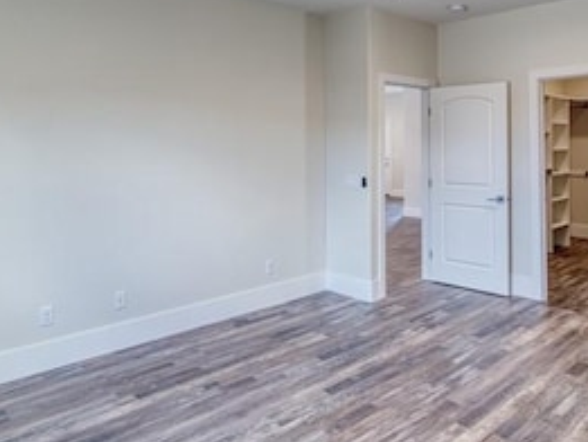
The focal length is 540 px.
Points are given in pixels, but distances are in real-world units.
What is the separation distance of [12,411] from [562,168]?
6.92 m

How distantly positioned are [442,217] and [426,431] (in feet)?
10.1

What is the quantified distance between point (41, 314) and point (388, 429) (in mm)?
2330

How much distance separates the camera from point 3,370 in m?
3.62

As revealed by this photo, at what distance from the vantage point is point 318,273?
18.2 ft

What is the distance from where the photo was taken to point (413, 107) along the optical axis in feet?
34.1

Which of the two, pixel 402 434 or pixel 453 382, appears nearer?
pixel 402 434

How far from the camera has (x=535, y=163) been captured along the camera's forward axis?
501 centimetres

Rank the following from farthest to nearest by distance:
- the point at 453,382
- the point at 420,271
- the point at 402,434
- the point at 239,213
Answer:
the point at 420,271 > the point at 239,213 > the point at 453,382 > the point at 402,434

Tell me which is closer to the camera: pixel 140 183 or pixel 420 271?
pixel 140 183

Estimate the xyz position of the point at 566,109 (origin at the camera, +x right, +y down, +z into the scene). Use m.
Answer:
(3.81, -1.60, 7.33)

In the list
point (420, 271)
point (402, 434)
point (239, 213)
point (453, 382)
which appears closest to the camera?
point (402, 434)

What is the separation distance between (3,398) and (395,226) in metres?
7.03

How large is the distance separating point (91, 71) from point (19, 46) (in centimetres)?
49

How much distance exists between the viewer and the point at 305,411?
3.24 meters

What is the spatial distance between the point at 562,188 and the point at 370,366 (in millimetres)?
5022

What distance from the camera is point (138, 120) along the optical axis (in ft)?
13.3

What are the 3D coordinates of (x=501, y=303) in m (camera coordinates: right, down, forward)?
(1.94, 0.71, 5.17)

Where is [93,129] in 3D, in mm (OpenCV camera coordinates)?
(-1418, -682, 3839)

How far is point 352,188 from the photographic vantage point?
5209mm

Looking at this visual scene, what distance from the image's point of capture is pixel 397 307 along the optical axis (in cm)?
506

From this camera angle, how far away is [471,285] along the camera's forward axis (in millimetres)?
5601
